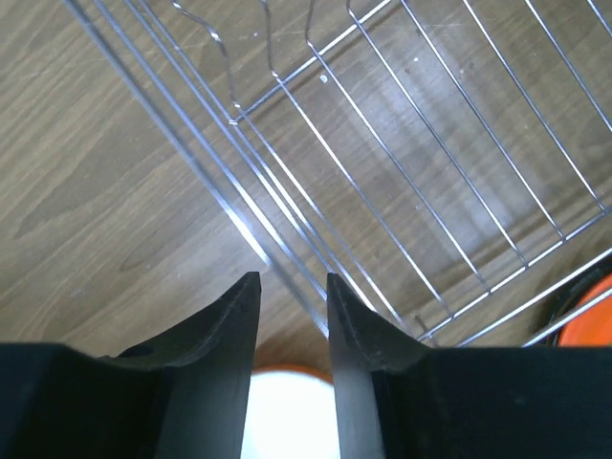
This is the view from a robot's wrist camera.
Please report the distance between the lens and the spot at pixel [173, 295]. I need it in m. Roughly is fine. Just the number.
0.29
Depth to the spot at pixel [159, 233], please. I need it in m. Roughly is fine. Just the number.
0.29
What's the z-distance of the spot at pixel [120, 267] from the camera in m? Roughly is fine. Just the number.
0.29
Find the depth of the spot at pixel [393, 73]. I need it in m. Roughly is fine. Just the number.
0.26
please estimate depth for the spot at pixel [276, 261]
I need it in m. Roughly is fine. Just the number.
0.28
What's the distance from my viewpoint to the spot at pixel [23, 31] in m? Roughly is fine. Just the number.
0.27
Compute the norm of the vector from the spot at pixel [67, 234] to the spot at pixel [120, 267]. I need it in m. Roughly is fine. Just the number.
0.05
